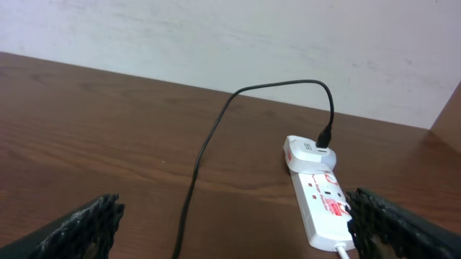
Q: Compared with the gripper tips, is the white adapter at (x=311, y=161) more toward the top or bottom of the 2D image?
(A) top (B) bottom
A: (A) top
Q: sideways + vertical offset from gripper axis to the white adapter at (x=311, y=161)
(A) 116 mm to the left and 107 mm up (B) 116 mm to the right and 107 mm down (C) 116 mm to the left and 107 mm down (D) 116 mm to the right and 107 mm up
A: (B) 116 mm to the right and 107 mm down
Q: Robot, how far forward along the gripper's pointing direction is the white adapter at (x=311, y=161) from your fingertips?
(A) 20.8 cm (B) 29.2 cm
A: (A) 20.8 cm
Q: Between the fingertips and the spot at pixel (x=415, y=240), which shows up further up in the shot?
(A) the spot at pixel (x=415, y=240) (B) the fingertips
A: (B) the fingertips
